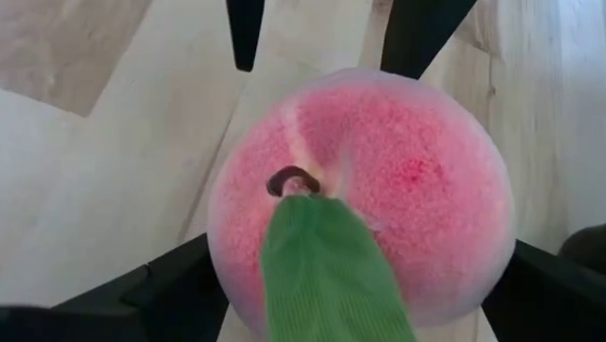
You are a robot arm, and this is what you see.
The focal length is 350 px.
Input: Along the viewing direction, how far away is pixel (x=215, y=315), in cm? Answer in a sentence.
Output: Looking through the camera, pixel (x=215, y=315) is about 8.9 centimeters away.
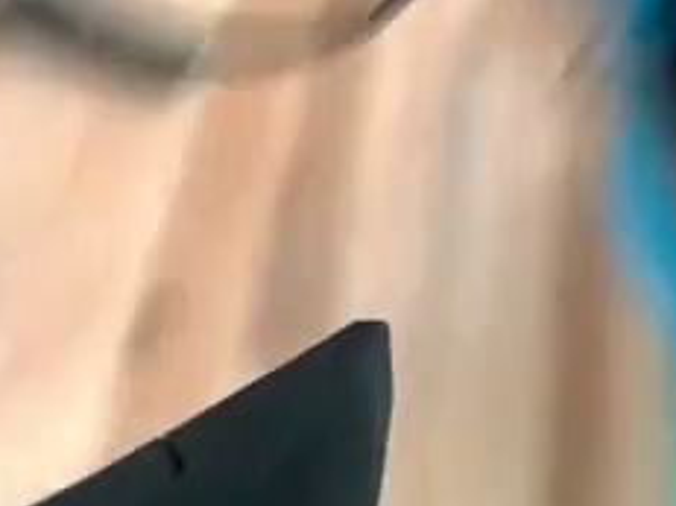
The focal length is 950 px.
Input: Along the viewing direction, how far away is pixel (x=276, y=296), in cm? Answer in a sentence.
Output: Looking through the camera, pixel (x=276, y=296) is about 41.7 centimeters away.
